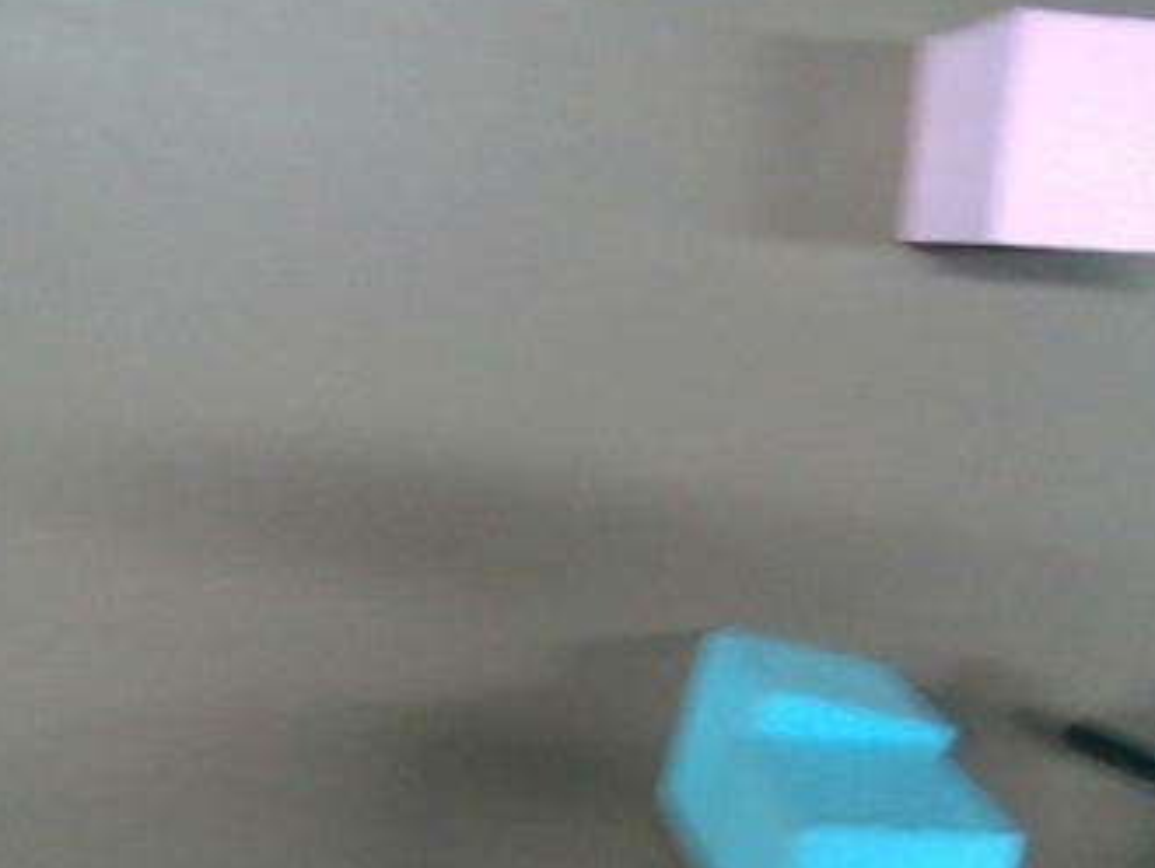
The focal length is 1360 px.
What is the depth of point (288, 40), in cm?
39.6
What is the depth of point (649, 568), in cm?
43.8
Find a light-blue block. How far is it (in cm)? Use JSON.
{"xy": [771, 708], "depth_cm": 38.8}
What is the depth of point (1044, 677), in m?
0.454
